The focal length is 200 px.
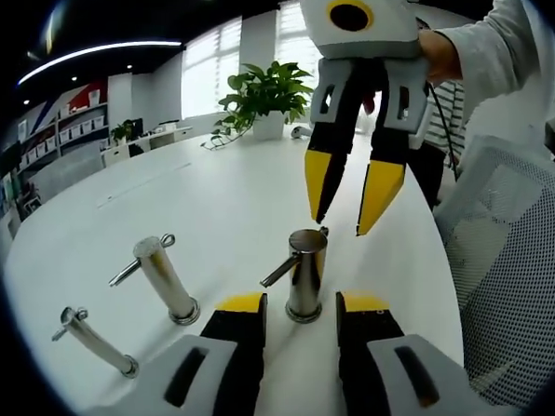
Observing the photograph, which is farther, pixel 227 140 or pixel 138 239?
pixel 227 140

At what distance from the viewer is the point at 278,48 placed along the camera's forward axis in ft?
6.753

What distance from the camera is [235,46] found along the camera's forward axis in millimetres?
2364

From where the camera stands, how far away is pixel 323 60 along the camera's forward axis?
0.121 m

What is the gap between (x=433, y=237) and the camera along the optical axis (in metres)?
0.183

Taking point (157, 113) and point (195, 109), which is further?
point (157, 113)

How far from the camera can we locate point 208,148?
70.8 centimetres

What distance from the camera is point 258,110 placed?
69.6cm

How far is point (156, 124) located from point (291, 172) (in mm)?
5257

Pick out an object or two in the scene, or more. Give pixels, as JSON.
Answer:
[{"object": "cotter pin", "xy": [277, 274]}]

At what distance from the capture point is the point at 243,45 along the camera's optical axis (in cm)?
223.0

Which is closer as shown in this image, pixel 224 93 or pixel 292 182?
pixel 292 182

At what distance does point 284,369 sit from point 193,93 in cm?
424.0

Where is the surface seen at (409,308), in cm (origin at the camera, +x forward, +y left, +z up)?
(11.1, -9.9, -7.8)

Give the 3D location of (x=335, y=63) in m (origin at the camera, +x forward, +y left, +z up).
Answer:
(0.116, -0.041, 0.111)

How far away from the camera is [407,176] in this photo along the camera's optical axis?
1.267ft

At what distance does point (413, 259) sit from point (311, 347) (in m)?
0.135

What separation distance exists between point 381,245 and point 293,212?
11.6cm
